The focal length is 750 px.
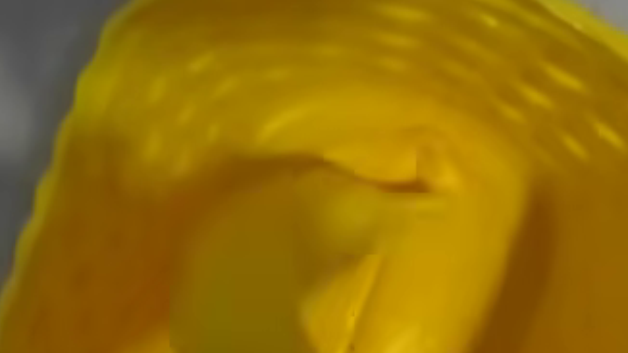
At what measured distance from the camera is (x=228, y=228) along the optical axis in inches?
10.82

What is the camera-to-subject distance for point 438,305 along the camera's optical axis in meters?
0.276

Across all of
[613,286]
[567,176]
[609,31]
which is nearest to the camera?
[613,286]

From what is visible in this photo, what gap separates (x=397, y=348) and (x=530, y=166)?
8.4cm

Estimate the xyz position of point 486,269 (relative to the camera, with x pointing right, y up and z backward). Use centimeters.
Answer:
(6.5, -3.4, -27.5)

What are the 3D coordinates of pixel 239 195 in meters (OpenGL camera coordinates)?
(-0.027, -0.007, -0.275)

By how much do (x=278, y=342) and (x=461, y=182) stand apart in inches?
3.57

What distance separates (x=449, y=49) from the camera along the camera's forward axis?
0.237m

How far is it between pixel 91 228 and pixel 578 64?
6.09 inches

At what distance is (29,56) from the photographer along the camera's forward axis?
30.1 centimetres

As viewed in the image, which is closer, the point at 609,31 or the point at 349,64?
the point at 349,64

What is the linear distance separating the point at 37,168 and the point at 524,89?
0.194 m

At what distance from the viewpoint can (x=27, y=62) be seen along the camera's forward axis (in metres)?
0.300

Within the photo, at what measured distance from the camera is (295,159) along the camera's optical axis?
276mm

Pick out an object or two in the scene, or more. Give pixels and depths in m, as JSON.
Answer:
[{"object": "banana", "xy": [261, 319], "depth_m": 0.272}, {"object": "basket", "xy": [578, 174], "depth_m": 0.249}]

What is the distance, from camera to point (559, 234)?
26.0 cm

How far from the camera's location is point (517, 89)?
242mm

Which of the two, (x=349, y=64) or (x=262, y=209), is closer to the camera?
(x=349, y=64)
